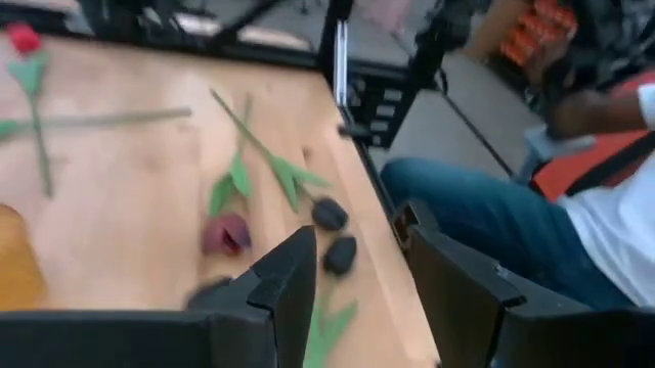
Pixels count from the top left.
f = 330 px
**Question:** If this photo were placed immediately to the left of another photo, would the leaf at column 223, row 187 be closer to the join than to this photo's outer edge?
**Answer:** no

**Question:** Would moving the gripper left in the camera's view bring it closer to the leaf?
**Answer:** yes

